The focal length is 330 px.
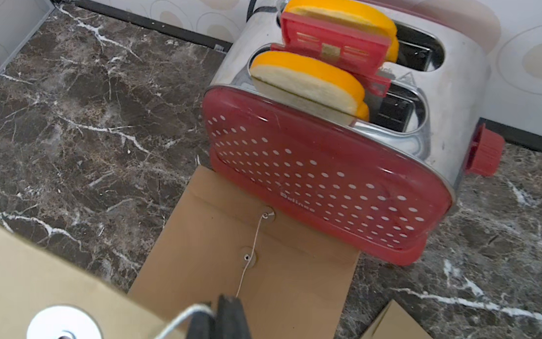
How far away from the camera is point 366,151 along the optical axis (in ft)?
0.906

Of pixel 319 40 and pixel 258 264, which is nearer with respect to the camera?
pixel 319 40

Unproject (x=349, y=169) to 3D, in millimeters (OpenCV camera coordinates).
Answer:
(62, -2, 288)

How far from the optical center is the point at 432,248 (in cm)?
43.8

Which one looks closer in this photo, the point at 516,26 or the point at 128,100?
the point at 516,26

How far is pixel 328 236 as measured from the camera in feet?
1.420

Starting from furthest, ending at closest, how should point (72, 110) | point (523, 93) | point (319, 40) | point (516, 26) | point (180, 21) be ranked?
1. point (180, 21)
2. point (72, 110)
3. point (523, 93)
4. point (516, 26)
5. point (319, 40)

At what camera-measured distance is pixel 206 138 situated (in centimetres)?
49.9

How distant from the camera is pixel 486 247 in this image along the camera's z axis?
43.7cm

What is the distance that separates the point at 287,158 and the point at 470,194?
0.271 m

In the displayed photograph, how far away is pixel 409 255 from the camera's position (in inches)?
15.87

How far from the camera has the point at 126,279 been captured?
0.429m

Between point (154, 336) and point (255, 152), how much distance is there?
0.817ft

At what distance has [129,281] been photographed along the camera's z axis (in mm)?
427

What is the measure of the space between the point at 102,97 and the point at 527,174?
2.043ft

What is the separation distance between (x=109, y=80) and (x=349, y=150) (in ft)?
1.525

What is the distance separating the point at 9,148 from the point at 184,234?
358 millimetres

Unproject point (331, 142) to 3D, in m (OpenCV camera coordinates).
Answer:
(0.047, -0.022, 0.281)

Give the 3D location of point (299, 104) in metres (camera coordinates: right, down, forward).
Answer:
(0.022, -0.053, 0.287)

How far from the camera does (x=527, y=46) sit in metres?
0.409

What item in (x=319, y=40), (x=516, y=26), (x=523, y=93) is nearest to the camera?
(x=319, y=40)

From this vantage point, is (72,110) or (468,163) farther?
(72,110)

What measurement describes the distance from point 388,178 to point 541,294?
262mm
